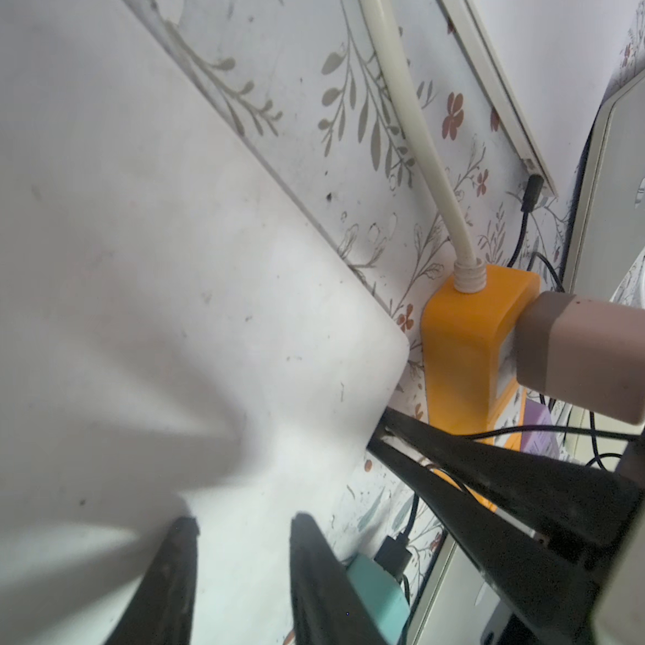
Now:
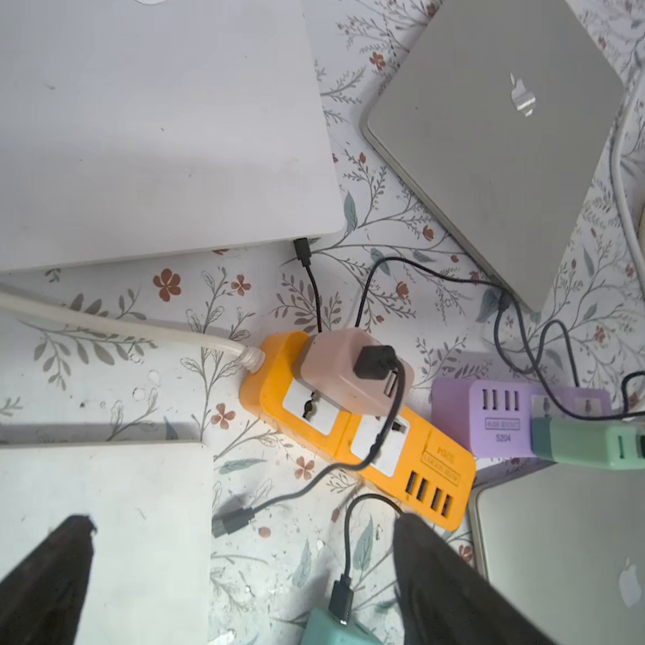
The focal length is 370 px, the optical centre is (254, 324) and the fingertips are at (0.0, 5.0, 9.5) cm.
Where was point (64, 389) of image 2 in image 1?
[325, 154]
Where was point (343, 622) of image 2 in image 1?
[396, 579]
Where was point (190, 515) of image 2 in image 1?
[364, 422]
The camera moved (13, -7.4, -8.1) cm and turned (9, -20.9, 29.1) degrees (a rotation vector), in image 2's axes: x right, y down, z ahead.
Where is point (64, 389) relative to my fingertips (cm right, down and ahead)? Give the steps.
Same point in image 1: (325, 154)
Lens distortion: small
Without the rotation = (325, 154) rotated by (-9, 20.9, -29.1) degrees = (379, 158)
Parallax in x = 379 - 64 = 315 px
Pixels from centre = 379 - 254 = 125 px
Depth = (focal length * move right - pixels from centre * move ahead) / parallax = (370 * 13 - 125 * (-8.1)) / 315 = (4810 - (-1012.5)) / 315 = 5822.5 / 315 = 18.5 cm
Right of the camera ≈ -9.5 cm
Down from the camera ≈ 3.0 cm
From the fingertips = (right, down, depth) - fingertips = (-9.5, 3.0, 18.5) - (0.0, 5.0, 9.5) = (-9.5, -2.0, 9.0) cm
Between the fingers? no
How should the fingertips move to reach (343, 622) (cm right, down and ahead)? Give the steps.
Same point in image 1: (396, 579)
Lens distortion: small
Without the rotation = (396, 579) rotated by (-9, 20.9, -29.1) degrees = (825, 588)
Parallax in x = 825 - 343 = 482 px
Pixels from centre = 825 - 254 = 571 px
Depth = (focal length * move right - pixels from centre * move ahead) / parallax = (370 * 13 - 571 * (-8.1)) / 482 = (4810 - (-4625.1)) / 482 = 9435.1 / 482 = 19.6 cm
Right of the camera ≈ 4.8 cm
Down from the camera ≈ 14.8 cm
From the fingertips = (right, down, depth) - fingertips = (4.8, 14.8, 19.6) - (0.0, 5.0, 9.5) = (4.8, 9.8, 10.1) cm
Between the fingers? no
